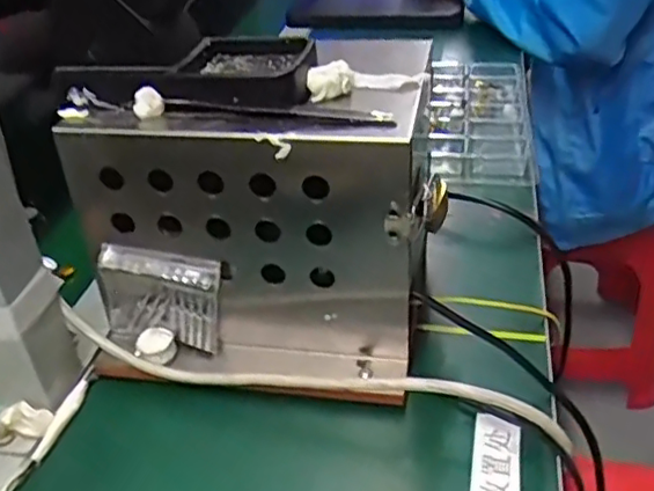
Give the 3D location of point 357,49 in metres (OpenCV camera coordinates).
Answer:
(0.022, -0.142, 0.501)

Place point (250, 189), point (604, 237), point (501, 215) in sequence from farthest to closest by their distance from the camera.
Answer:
1. point (604, 237)
2. point (501, 215)
3. point (250, 189)

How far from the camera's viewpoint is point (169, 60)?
0.391 m

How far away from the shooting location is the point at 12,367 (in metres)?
0.406

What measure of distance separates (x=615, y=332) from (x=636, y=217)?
0.547 meters

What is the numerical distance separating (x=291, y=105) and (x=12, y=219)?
164 millimetres

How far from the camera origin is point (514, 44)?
0.876 metres

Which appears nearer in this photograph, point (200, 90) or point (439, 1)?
point (200, 90)

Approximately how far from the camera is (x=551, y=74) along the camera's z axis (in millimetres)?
905

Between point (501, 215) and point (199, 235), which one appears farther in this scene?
point (501, 215)

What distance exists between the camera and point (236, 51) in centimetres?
44.0

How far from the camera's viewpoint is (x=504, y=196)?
24.35 inches

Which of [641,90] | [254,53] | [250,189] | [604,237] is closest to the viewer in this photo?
[250,189]

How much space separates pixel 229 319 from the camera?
0.456 meters

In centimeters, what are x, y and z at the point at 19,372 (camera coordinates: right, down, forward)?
(-18.1, 7.4, 40.7)

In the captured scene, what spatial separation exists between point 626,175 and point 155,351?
854mm

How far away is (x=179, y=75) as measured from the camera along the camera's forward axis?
0.388 meters

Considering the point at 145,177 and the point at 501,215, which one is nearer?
the point at 145,177

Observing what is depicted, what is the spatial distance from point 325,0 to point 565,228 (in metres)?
0.537

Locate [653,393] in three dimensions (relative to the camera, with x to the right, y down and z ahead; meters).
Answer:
(0.618, 0.280, 1.313)

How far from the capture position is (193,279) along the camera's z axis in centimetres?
41.6

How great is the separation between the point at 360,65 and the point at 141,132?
19.8 cm

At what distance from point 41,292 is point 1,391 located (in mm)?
69
